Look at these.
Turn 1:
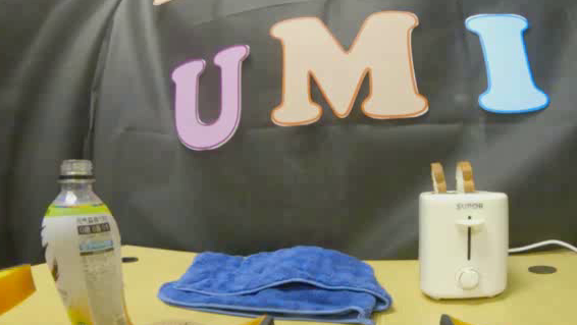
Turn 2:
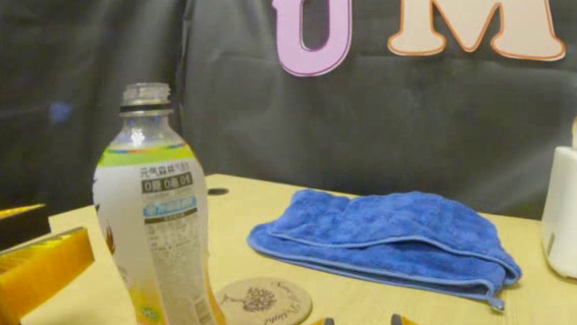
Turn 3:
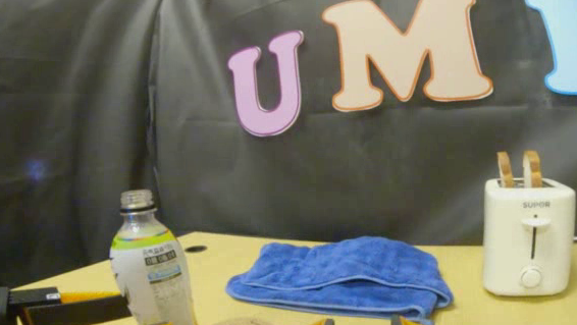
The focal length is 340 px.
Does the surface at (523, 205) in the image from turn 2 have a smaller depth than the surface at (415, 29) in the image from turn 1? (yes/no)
Yes.
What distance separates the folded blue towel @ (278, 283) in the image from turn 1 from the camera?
16.4 in.
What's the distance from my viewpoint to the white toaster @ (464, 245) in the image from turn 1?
14.4 in.
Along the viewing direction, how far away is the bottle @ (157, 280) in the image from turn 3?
8.7 in.
